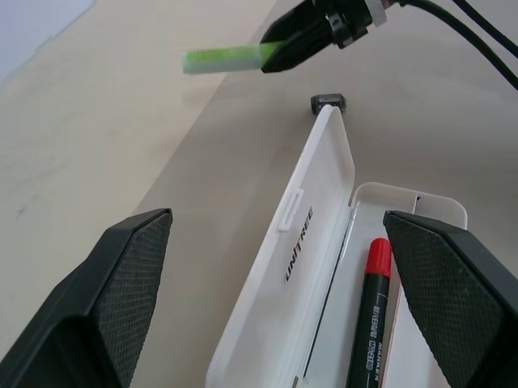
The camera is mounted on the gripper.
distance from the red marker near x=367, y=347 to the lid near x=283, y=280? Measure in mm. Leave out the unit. 73
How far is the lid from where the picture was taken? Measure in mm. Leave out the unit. 170
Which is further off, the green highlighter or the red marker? green highlighter
